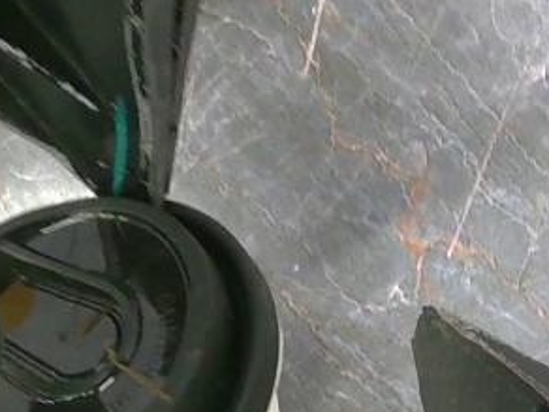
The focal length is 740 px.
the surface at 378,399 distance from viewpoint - 27.5 cm
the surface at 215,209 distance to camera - 28.8 cm
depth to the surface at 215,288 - 15.8 cm
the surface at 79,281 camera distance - 16.4 cm
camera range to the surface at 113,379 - 15.2 cm
